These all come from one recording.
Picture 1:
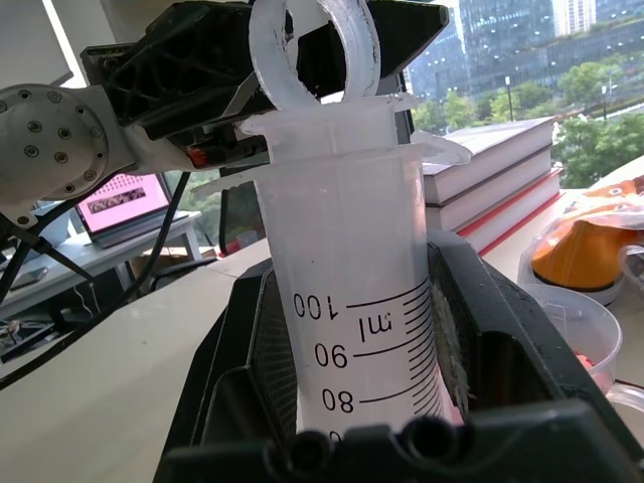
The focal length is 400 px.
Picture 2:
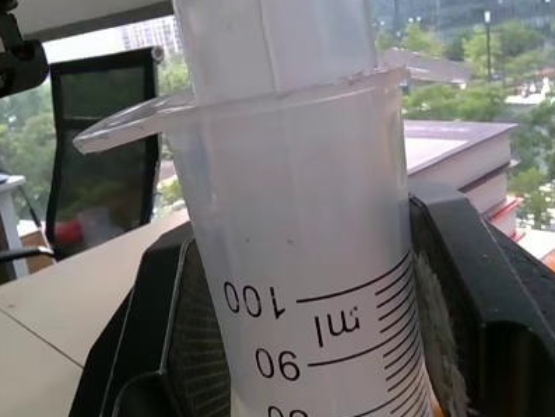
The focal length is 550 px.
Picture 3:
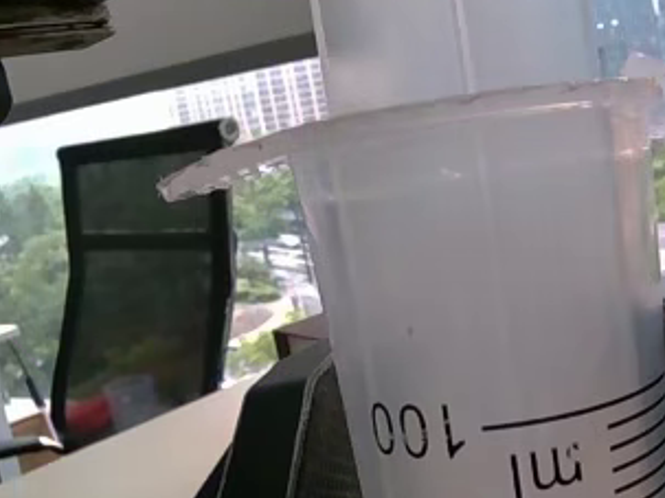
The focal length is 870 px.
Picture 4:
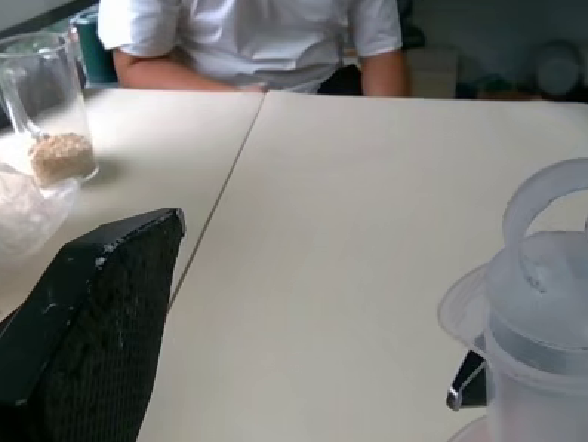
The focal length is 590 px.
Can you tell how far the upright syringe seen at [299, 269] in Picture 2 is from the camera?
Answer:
3.0 inches
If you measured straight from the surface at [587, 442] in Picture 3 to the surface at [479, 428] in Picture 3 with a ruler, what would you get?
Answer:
0.4 inches
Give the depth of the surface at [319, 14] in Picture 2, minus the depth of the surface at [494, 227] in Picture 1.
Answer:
-15.4 inches
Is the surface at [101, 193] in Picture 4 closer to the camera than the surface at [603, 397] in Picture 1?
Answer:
no
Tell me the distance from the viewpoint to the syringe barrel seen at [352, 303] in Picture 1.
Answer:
3.0 inches
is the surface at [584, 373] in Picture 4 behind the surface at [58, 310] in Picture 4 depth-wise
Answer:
yes
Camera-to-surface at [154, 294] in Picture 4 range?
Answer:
3.5 inches
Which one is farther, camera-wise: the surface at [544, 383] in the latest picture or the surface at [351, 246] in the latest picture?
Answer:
the surface at [351, 246] in the latest picture
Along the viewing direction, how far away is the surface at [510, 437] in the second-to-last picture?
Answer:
3.0 inches
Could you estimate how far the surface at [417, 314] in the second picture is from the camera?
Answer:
3.5 inches
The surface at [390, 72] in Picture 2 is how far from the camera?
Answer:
3.0 inches
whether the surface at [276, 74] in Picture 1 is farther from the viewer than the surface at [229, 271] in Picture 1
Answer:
no
